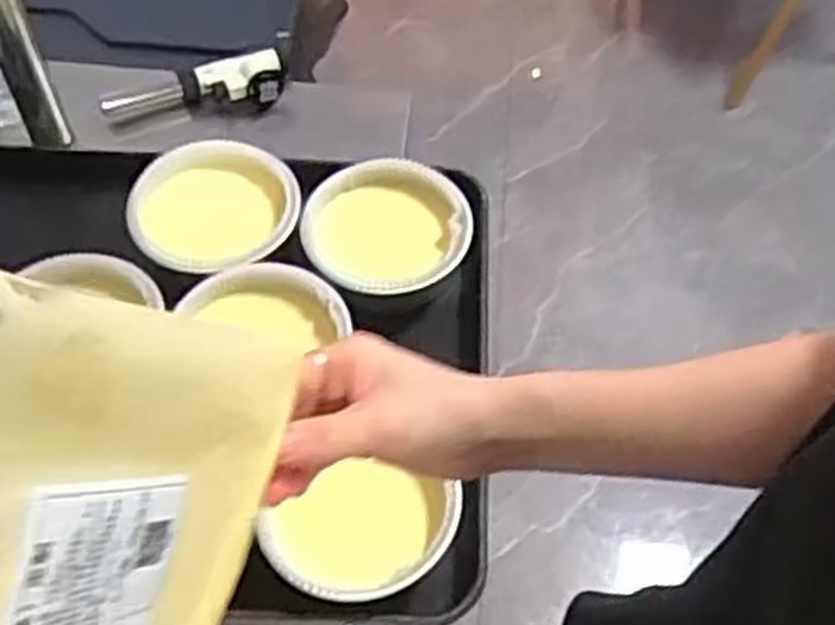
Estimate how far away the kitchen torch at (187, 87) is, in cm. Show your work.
Opposite edges: (102, 116), (285, 73)
Physical size ≈ 18.1 cm
Size in the image = √((285 - 102)² + (116 - 73)²) = 188 px
Focal length ≈ 950 px
Distance from the camera = focal length × physical size / size in the image = 950 × 18.1 / 188 = 91.5 cm
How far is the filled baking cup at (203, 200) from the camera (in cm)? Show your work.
Opposite edges: (125, 208), (301, 208)
Physical size ≈ 14.7 cm
Size in the image = 301 - 125 = 176 px
Distance from the camera = focal length × physical size / size in the image = 950 × 14.7 / 176 = 79.3 cm
